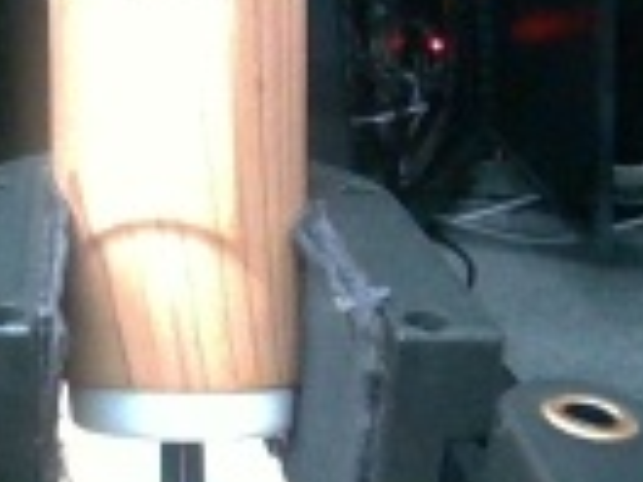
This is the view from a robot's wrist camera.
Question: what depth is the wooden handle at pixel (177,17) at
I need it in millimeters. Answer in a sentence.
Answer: The wooden handle at pixel (177,17) is at a depth of 92 millimeters.

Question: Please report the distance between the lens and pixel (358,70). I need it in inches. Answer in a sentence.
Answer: Relative to the camera, pixel (358,70) sits at a depth of 73.1 inches.

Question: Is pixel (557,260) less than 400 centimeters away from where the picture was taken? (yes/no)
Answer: Yes

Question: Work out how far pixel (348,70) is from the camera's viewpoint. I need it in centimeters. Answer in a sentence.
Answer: The z-distance from the camera to pixel (348,70) is 183.6 centimeters.

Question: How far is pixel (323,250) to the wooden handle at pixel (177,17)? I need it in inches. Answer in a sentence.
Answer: The segment joining pixel (323,250) and the wooden handle at pixel (177,17) has a length of 0.9 inches.

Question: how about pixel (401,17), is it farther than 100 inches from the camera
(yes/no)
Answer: No

